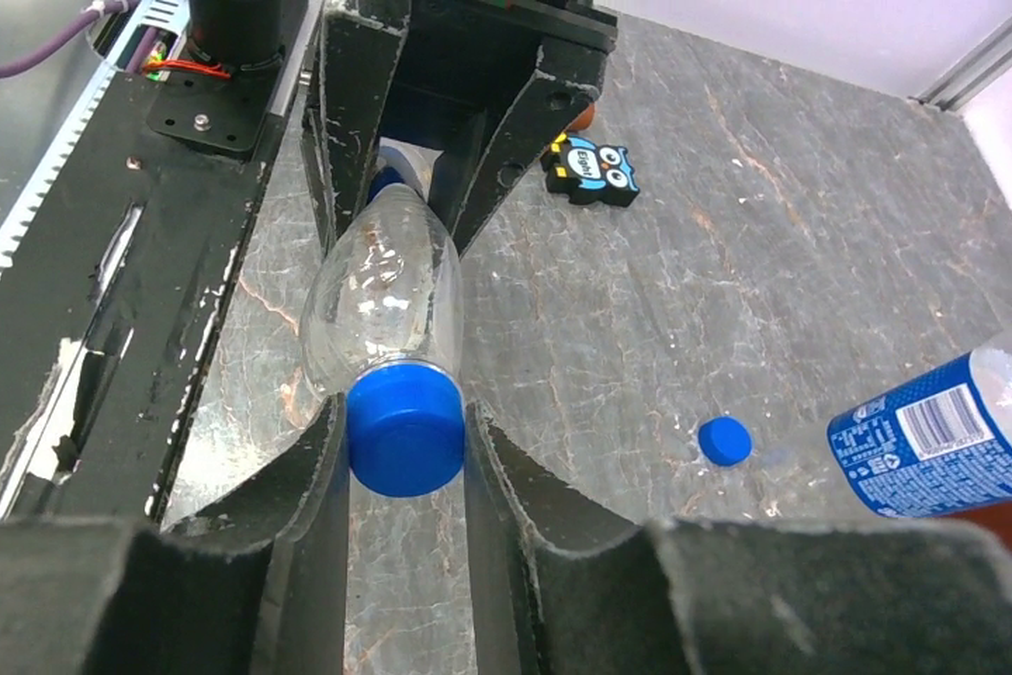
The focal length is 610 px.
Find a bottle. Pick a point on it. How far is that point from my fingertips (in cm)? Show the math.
Where the fingertips would meet: at (410, 408), depth: about 15.0 cm
Bottle: at (381, 319), depth: about 17.0 cm
Ahead = object depth - fingertip depth = 17.0 - 15.0 = 2.0 cm
Right of the fingertips: about -0.8 cm
Down from the fingertips: about -2.2 cm
Distance = sqrt(ahead^2 + right^2 + down^2) = sqrt(2.0^2 + (-0.8)^2 + (-2.2)^2) = 3.1 cm
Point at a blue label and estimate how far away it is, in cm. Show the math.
Pixel: (922, 450)
Edge pixels: (854, 489), (994, 423)
Size in pixels = sqrt((994 - 854)^2 + (489 - 423)^2) = 155 px
Actual size: about 7.0 cm
Depth = focal length * actual size / size in pixels = 610 * 7.0 / 155 = 27.5 cm
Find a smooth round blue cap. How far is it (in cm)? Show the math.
Pixel: (724, 439)
Edge pixels: (714, 420), (736, 464)
Size in pixels = sqrt((736 - 714)^2 + (464 - 420)^2) = 49 px
Actual size: about 2.9 cm
Depth = focal length * actual size / size in pixels = 610 * 2.9 / 49 = 36.1 cm
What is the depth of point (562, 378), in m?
0.382
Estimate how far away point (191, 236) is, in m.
0.367
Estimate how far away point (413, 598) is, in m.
0.299
